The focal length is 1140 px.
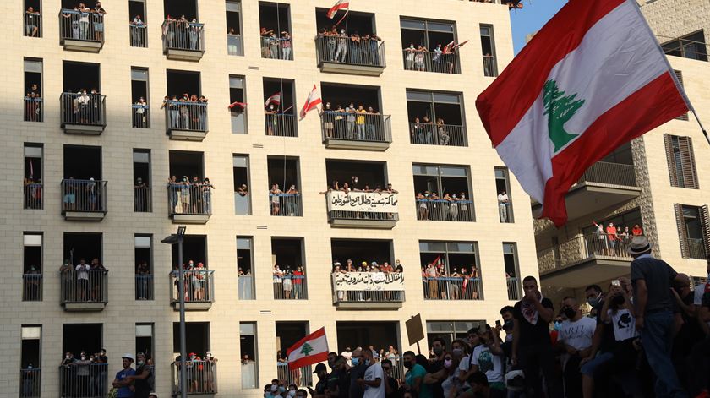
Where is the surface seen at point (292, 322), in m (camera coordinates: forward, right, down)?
(45.19, -2.50, 4.91)

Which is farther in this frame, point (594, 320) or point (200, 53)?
point (200, 53)

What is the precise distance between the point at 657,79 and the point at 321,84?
34.4m

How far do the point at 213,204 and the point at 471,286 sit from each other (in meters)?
11.5

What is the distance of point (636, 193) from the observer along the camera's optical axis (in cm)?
5222

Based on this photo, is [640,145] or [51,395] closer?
[51,395]

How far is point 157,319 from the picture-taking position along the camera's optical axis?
140 ft

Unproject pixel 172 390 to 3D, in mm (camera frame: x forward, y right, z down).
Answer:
(41844, -6737, 7063)

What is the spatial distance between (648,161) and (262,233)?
18898mm

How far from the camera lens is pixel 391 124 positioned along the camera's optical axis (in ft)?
160

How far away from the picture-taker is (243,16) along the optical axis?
47.7m

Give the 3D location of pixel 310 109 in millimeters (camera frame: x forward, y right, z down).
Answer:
(47250, -1845, -3724)

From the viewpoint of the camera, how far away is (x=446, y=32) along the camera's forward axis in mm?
51875

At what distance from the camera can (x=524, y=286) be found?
677 inches

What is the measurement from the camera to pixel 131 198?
43594 mm

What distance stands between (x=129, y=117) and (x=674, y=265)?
2495 centimetres

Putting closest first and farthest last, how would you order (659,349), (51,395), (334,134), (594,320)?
(659,349) → (594,320) → (51,395) → (334,134)

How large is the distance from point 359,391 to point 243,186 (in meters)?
22.4

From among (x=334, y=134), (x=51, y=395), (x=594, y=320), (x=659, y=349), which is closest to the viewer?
(x=659, y=349)

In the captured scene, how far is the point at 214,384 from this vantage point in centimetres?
4225

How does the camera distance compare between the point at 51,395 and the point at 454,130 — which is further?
the point at 454,130

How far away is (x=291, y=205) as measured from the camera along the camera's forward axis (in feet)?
152

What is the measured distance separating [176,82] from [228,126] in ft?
10.4
